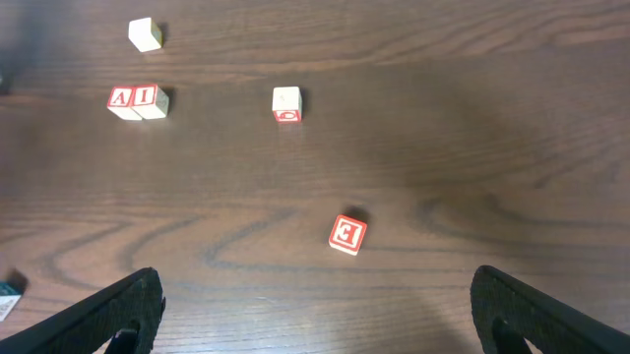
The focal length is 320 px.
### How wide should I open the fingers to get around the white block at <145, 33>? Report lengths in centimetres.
approximately 4.1 cm

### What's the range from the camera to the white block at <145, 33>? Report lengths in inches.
approximately 16.8 in

